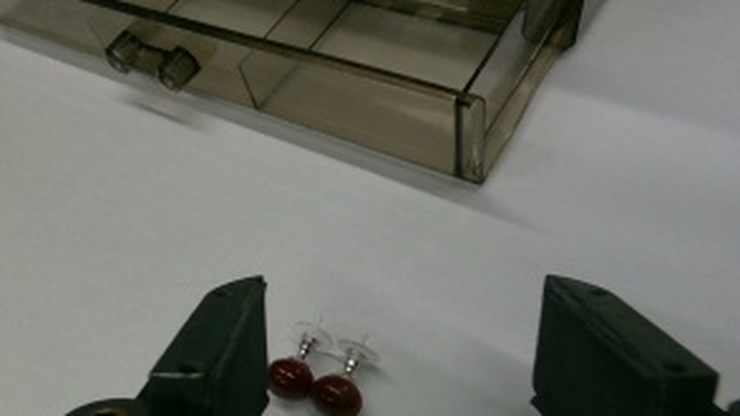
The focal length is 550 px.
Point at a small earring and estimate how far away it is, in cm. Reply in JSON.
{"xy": [290, 371], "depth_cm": 12.2}
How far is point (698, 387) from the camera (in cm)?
6.4
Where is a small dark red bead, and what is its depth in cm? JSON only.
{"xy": [333, 392], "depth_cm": 11.9}
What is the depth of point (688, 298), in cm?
12.5
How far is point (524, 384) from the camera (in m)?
0.120
